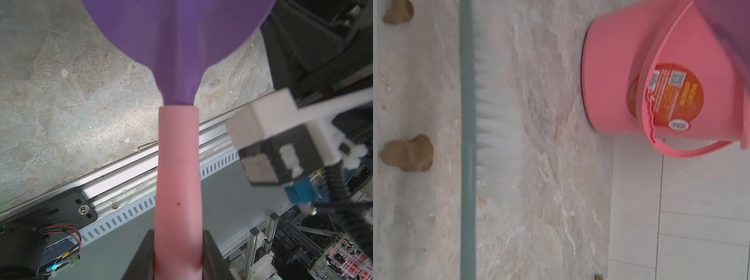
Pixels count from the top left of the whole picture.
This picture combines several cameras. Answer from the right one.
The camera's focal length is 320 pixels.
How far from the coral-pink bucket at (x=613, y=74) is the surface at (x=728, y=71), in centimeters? 11.4 cm
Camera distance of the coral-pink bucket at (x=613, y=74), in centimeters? 45.2 cm
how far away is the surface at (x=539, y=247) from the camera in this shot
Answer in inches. 15.1 in
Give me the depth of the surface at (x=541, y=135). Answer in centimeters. 38.8 cm
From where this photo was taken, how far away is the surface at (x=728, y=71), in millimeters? 399 mm
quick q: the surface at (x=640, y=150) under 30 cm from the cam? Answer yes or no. no
